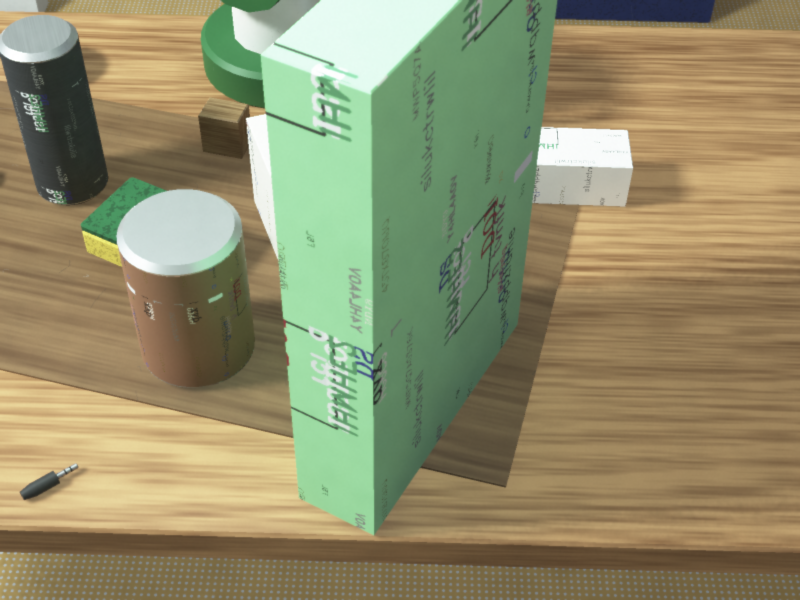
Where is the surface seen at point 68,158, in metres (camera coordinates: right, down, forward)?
(-0.235, -0.100, 0.855)

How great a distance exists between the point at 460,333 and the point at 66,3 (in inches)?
67.52

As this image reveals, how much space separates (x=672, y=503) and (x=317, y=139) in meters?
0.347

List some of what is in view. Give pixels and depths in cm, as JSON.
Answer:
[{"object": "box", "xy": [398, 224], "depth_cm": 54.7}]

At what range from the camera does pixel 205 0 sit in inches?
86.71

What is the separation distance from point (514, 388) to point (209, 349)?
195 millimetres

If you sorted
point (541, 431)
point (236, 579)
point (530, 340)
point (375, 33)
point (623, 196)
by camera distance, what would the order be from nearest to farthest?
point (375, 33), point (541, 431), point (530, 340), point (623, 196), point (236, 579)

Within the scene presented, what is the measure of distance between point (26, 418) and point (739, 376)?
457 mm

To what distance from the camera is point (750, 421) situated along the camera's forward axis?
2.497 ft

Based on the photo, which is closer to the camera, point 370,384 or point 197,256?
point 370,384

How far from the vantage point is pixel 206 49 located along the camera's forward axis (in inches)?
38.36

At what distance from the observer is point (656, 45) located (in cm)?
104.2

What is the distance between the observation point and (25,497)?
709 mm

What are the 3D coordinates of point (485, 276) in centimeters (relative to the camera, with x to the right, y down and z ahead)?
(5.0, -1.4, 70.2)

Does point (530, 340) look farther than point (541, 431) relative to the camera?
Yes

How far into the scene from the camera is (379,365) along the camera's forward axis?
596 millimetres

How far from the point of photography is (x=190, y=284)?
0.700 m

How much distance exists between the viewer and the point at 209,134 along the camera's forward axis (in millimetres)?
918
